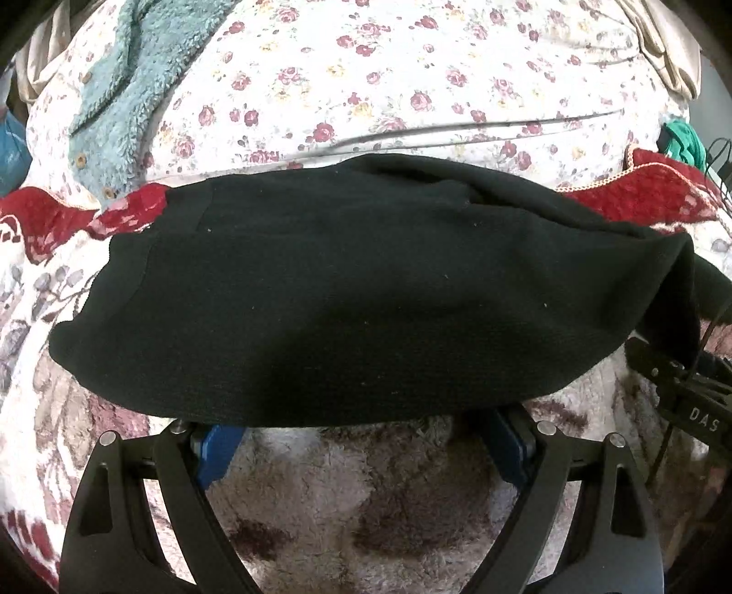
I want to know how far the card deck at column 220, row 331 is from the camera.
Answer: This photo doesn't show any card deck.
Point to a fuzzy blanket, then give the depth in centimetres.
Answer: column 348, row 512, 8.4 centimetres
